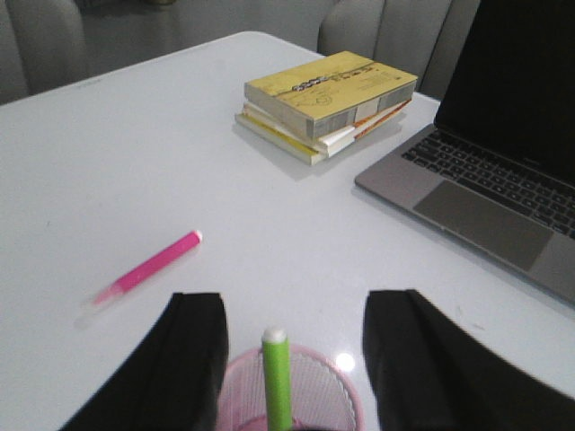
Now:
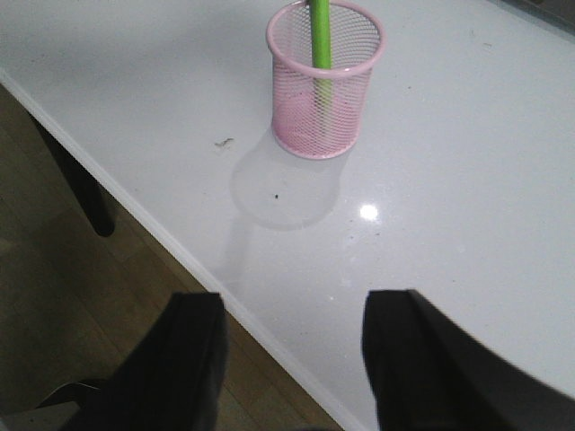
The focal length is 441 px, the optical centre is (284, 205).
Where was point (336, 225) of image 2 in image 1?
out of view
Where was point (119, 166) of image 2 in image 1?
out of view
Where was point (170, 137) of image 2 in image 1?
out of view
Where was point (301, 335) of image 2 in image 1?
out of view
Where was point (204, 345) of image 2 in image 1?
on the gripper
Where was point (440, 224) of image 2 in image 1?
out of view
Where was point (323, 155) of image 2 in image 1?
out of view
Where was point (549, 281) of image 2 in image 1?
out of view
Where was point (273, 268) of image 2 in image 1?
out of view
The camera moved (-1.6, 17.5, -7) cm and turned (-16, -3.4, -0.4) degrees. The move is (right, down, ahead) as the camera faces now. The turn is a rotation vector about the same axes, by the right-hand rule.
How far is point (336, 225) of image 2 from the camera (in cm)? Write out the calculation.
In image 1: out of view, so can't triangulate
Depth ≈ 35.6 cm
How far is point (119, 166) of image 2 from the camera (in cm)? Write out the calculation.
In image 1: out of view, so can't triangulate
Depth ≈ 38.4 cm
